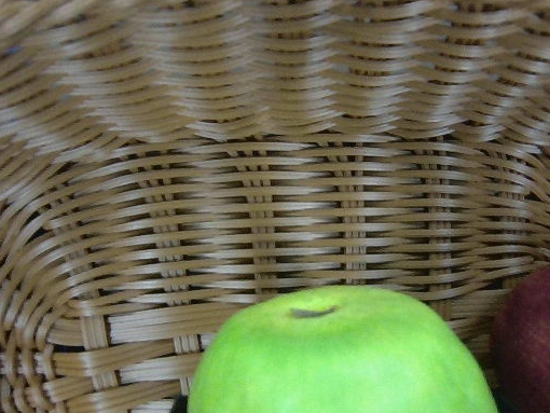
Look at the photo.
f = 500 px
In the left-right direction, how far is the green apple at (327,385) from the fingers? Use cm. Left by 0.5 cm.
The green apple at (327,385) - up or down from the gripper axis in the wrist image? Up.
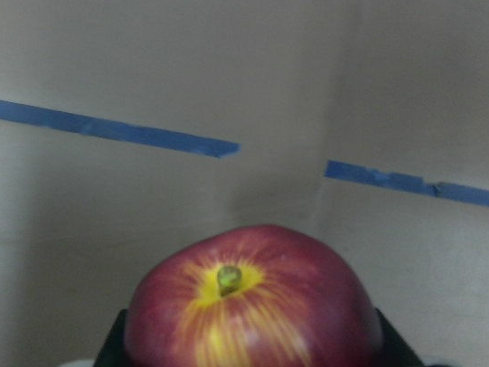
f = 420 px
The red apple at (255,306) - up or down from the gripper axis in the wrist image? Up.
